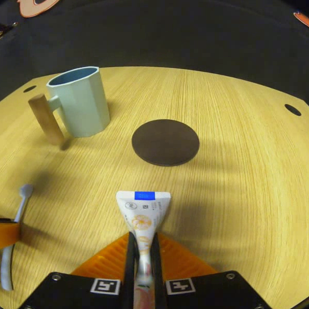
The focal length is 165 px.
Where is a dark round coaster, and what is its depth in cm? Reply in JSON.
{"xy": [165, 142], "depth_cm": 20.5}
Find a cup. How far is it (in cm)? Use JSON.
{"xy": [79, 101], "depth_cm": 17.8}
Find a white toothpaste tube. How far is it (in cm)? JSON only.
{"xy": [144, 210], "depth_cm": 13.9}
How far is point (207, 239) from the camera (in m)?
0.131
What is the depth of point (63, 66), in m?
0.445
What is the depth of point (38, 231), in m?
0.143
